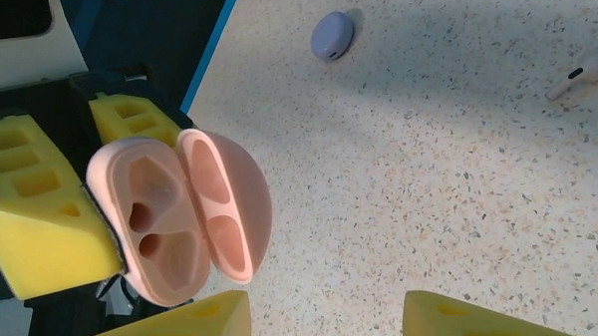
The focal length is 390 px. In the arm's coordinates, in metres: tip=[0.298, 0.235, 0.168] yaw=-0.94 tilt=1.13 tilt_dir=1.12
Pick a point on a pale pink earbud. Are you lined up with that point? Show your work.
Pale pink earbud: at (578, 77)
Where the gripper would land if lowered vertically: (552, 334)
Gap right in the picture ≈ 0.049 m
Gap up in the picture ≈ 0.124 m
Picture right, in the arm's axes = (cos(yaw), sin(yaw)) = (cos(-0.94), sin(-0.94)) = (0.590, -0.808)
Picture up, in the arm's axes = (-sin(yaw), cos(yaw)) = (0.808, 0.590)
Move = gap right · picture right + gap up · picture up = 0.049 · (0.590, -0.808) + 0.124 · (0.808, 0.590) = (0.129, 0.034) m
Target = tip + move = (0.298, 0.235) + (0.129, 0.034) = (0.427, 0.269) m
Length of the move = √(0.129² + 0.034²) = 0.133 m
Lined up (within 0.02 m)? 0.133 ≥ 0.02, so no
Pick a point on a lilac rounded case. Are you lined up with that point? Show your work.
Lilac rounded case: at (331, 35)
Where the gripper would land if lowered vertically: (552, 334)
Gap right in the picture ≈ -0.122 m
Gap up in the picture ≈ 0.270 m
Picture right, in the arm's axes = (cos(yaw), sin(yaw)) = (cos(-0.94), sin(-0.94)) = (0.590, -0.808)
Picture up, in the arm's axes = (-sin(yaw), cos(yaw)) = (0.808, 0.590)
Move = gap right · picture right + gap up · picture up = -0.122 · (0.590, -0.808) + 0.270 · (0.808, 0.590) = (0.146, 0.258) m
Target = tip + move = (0.298, 0.235) + (0.146, 0.258) = (0.444, 0.493) m
Length of the move = √(0.146² + 0.258²) = 0.296 m
Lined up (within 0.02 m)? 0.296 ≥ 0.02, so no
